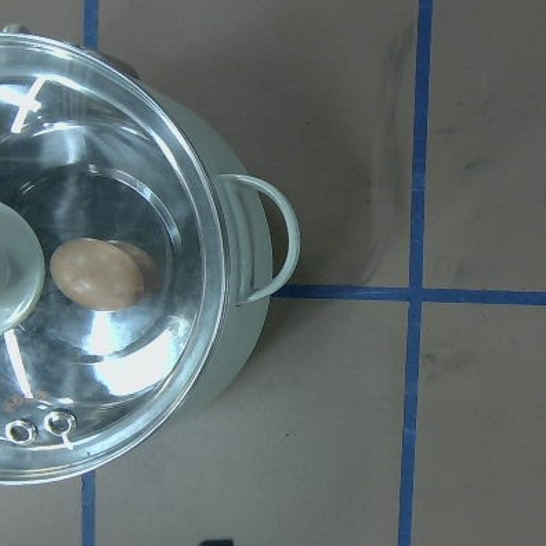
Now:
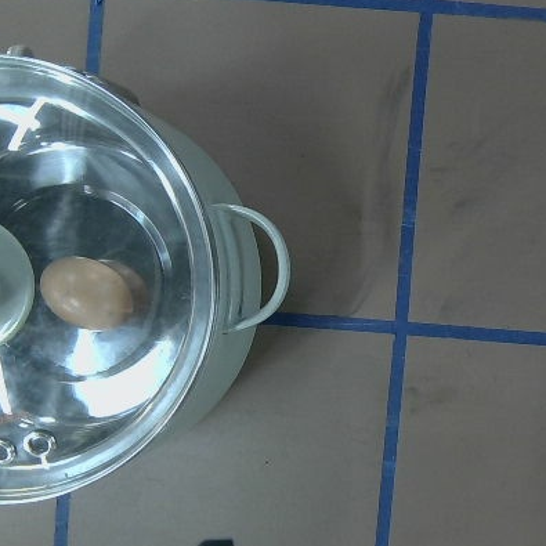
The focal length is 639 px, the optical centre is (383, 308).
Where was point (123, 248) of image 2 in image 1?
[132, 227]
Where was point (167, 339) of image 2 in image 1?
[181, 316]
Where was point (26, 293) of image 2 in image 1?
[37, 273]
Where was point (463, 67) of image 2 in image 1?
[468, 23]
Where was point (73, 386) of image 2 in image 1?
[90, 366]
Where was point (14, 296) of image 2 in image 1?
[25, 277]
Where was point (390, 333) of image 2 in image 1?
[404, 301]
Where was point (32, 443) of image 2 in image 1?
[52, 423]
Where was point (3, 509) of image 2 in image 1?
[28, 489]
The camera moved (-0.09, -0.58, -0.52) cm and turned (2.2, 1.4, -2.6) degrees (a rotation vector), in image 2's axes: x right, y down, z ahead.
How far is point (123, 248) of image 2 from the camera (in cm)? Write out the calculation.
In image 1: (132, 227)
Lens distortion: small
With the camera's turn undone = (132, 227) rotated by (-2.2, -1.4, 2.6) degrees = (118, 239)
Disparity in y = 239 - 248 = -9 px, too small to triangulate
Estimated depth ≈ 41.3 cm
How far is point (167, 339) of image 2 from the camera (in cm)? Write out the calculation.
In image 1: (181, 316)
Lens distortion: small
With the camera's turn undone = (181, 316) rotated by (-2.2, -1.4, 2.6) degrees = (163, 331)
Disparity in y = 331 - 339 = -8 px, too small to triangulate
Estimated depth ≈ 39.6 cm
